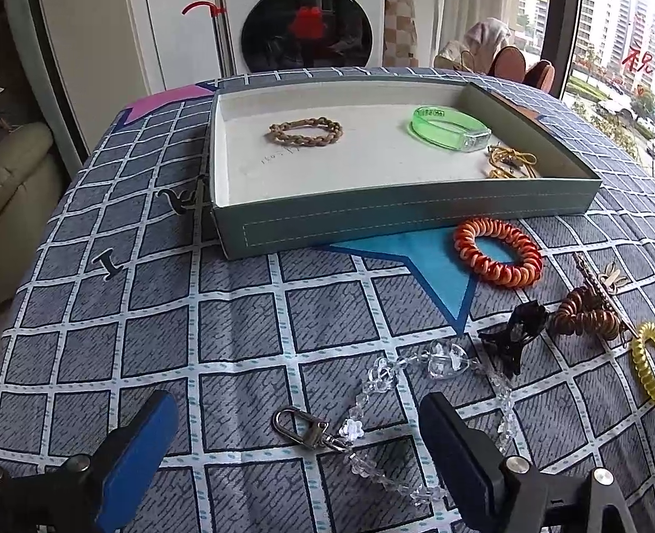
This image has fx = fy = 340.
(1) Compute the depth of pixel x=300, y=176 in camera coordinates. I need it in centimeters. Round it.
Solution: 23
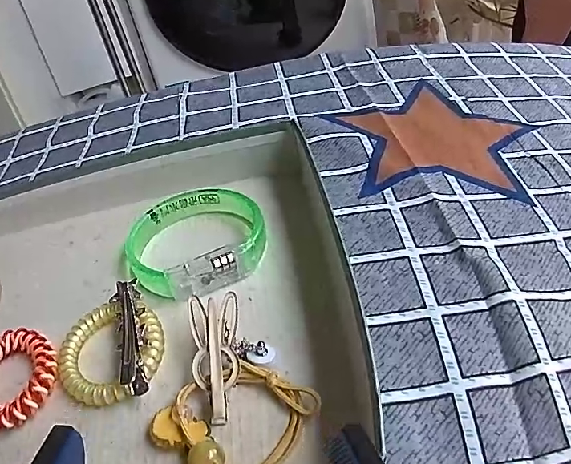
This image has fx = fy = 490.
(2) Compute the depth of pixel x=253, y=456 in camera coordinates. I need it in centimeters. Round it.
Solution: 17
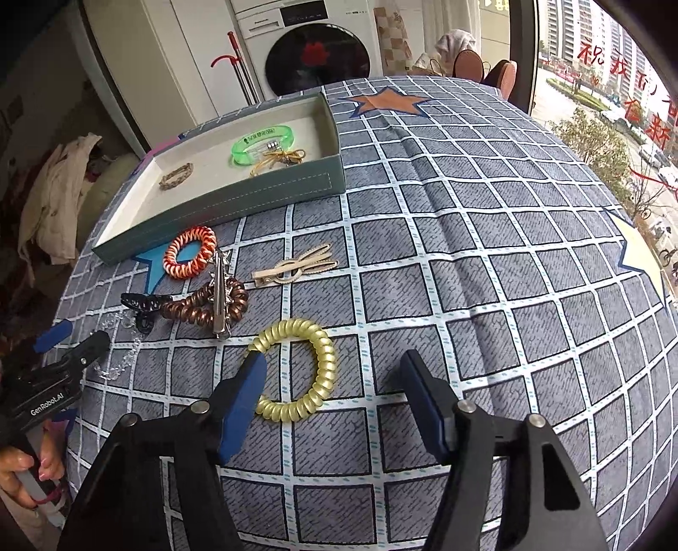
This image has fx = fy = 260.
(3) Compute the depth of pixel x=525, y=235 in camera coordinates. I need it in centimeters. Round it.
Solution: 15
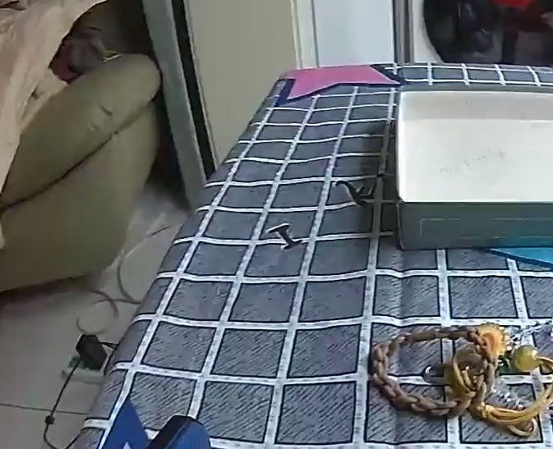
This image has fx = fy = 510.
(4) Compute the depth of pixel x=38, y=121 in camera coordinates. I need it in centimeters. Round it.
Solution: 99
